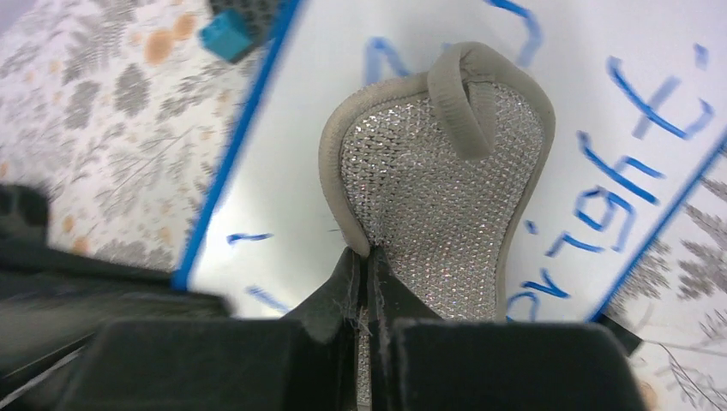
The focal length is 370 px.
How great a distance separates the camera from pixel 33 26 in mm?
499

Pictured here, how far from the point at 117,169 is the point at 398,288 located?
1.405 ft

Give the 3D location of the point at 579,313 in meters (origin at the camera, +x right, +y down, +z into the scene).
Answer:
(0.132, 0.065, 0.228)

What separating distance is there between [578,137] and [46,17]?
2.128ft

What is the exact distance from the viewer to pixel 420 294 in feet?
0.485

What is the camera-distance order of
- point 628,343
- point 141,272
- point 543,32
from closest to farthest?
point 141,272 → point 628,343 → point 543,32

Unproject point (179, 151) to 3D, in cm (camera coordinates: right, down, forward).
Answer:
(-19.0, -6.0, 37.4)

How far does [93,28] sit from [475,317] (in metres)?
0.545

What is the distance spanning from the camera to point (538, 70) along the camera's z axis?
0.246 metres

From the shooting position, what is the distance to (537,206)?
0.240 meters

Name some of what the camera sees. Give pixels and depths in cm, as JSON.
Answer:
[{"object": "small blue block", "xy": [227, 34], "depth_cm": 31.6}]

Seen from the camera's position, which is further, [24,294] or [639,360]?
[639,360]

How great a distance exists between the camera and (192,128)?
369 mm

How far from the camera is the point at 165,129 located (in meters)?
0.385

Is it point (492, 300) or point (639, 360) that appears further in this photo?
point (639, 360)

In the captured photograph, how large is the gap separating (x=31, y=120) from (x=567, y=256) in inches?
25.32

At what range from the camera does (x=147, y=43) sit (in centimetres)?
40.5

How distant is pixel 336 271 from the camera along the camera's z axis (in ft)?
0.381
